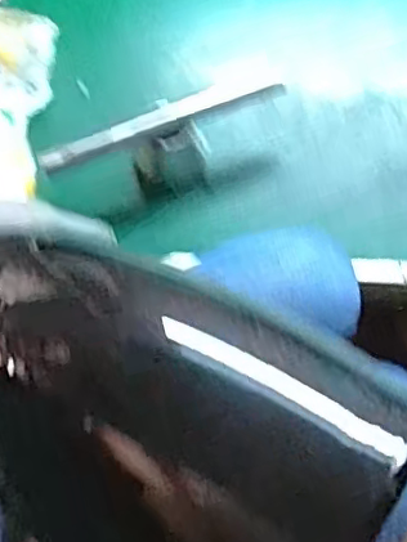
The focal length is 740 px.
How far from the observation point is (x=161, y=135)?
592 mm

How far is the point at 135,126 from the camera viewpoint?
58.1cm

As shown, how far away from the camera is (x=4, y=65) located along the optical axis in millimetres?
595

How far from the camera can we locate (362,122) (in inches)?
25.13

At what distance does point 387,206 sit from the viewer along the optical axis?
2.140ft

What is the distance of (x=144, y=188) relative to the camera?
647 millimetres

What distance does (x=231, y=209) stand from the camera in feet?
2.137

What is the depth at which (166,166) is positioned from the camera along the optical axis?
0.631 meters

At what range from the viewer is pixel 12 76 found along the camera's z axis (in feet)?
1.959
